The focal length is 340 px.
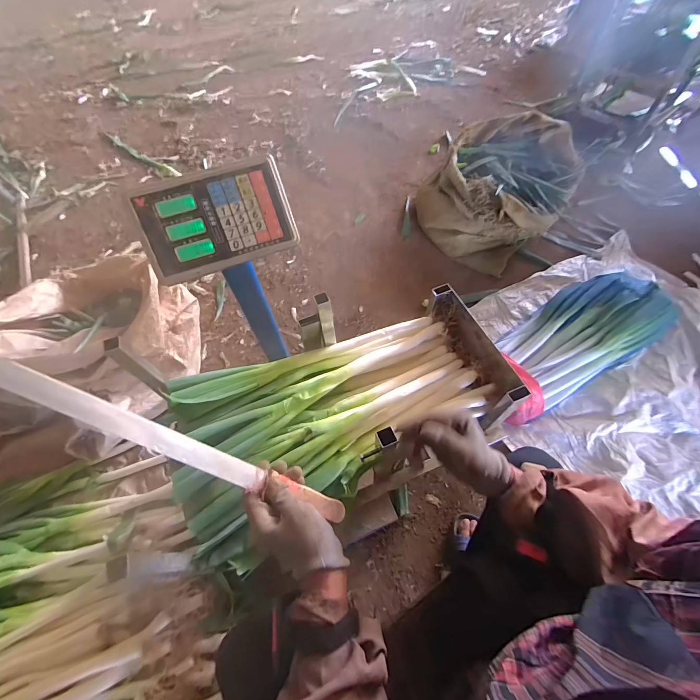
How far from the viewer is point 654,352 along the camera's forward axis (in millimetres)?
1127

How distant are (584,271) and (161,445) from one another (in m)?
1.446

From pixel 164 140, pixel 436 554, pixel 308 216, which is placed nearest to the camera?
pixel 436 554

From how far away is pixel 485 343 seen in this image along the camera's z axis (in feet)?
2.242

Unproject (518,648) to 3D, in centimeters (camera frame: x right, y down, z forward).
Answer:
(13.9, 24.6, 27.9)

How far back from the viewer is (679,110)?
70.20 inches

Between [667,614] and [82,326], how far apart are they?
1101 millimetres

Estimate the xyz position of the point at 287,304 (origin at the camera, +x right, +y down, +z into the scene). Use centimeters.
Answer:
(-23.4, -16.9, 126.9)

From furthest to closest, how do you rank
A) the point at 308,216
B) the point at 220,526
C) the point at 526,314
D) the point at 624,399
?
the point at 308,216 > the point at 526,314 > the point at 624,399 > the point at 220,526

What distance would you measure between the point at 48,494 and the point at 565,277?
5.732 feet

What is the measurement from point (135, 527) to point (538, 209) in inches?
59.13

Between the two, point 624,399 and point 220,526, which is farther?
point 624,399

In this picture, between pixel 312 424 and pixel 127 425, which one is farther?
pixel 312 424

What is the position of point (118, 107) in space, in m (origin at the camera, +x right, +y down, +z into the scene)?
(-1.401, -1.467, 2.044)

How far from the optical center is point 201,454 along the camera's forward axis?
39.8 cm

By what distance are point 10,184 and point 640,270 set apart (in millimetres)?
2604

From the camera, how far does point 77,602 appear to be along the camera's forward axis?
0.734m

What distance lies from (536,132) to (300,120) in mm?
1258

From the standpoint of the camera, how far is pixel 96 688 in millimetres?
611

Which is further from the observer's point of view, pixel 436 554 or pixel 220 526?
pixel 436 554

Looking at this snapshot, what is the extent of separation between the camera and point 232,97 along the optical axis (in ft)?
6.719

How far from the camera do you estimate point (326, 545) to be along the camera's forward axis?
37.0cm

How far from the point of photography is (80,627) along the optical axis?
690 mm
